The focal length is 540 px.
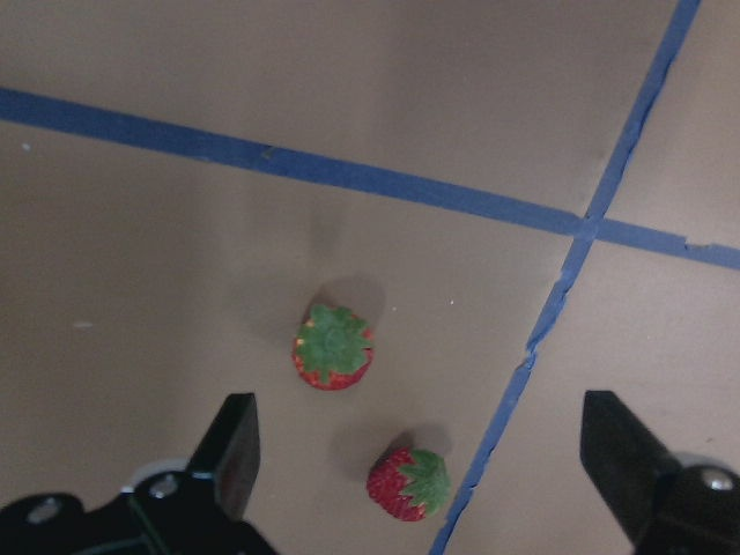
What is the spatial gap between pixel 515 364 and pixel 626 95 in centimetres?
12.6

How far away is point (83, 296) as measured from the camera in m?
0.190

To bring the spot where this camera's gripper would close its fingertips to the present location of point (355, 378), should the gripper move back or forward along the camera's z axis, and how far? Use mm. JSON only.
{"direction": "forward", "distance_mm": 54}

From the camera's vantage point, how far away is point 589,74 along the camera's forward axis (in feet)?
0.665

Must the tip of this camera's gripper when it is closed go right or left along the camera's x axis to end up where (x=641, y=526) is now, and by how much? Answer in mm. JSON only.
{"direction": "right", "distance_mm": 40}

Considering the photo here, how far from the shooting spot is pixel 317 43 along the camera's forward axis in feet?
0.572

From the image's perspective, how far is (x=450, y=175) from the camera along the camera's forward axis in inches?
8.10

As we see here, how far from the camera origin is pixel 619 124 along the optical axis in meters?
0.215

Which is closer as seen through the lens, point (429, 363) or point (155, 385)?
point (155, 385)

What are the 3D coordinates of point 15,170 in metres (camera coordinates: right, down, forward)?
(-0.113, -0.033, 0.168)

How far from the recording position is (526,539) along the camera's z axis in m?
0.320

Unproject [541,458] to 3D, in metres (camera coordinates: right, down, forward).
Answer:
(0.087, 0.099, 0.291)

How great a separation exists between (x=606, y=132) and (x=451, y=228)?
0.072m

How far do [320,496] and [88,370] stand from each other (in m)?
0.123

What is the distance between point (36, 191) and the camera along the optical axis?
0.172 m

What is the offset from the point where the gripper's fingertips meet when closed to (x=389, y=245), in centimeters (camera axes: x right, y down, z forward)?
(-0.8, -5.0, 5.3)

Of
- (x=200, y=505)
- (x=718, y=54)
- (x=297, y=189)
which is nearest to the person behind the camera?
(x=200, y=505)

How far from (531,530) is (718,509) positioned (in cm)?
25.4

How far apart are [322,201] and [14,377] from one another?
0.129 metres

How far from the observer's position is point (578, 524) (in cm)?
32.7

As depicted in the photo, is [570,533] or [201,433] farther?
[570,533]

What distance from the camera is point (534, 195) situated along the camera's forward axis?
21.9cm

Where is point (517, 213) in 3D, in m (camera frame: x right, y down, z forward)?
(0.056, -0.025, 0.220)

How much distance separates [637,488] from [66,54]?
0.188 m

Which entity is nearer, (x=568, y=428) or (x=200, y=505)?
(x=200, y=505)

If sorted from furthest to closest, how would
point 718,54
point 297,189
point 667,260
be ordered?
point 667,260
point 718,54
point 297,189

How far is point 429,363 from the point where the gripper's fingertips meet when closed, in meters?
0.084
